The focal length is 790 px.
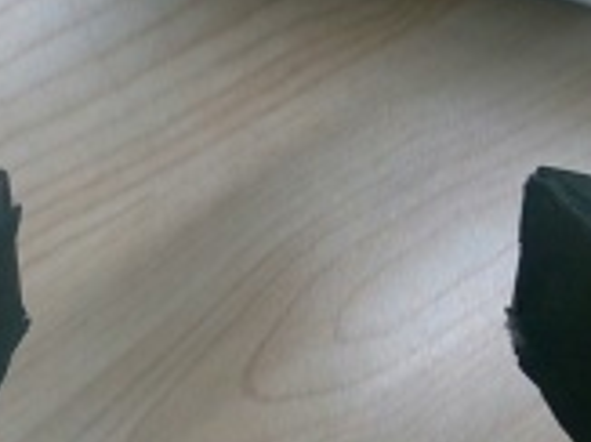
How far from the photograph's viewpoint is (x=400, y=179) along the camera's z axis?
16.5 cm

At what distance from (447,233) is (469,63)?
0.04 meters

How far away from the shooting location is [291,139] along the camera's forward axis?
0.530 feet

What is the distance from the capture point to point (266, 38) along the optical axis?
0.531 feet

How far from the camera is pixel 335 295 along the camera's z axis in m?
0.16

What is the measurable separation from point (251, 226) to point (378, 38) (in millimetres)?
47

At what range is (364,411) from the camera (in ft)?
0.53

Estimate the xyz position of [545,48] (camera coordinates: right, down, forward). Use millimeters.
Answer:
(52, -36, 173)

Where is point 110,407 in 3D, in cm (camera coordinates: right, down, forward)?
(-3.7, 3.7, 15.2)

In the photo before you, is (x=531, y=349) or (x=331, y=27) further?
(x=331, y=27)

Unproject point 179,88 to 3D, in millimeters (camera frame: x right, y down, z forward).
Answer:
(-24, -27, 158)

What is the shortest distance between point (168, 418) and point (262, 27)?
3.21 inches

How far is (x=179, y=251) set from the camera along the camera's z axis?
6.15 inches

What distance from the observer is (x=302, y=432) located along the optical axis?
15.9 cm

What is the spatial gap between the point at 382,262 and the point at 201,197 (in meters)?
0.04

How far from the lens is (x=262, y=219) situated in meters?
0.16

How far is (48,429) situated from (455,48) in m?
0.11

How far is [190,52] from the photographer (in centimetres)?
15.9

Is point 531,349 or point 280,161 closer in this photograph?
point 531,349

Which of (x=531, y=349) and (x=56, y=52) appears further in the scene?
(x=56, y=52)

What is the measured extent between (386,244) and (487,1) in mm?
56
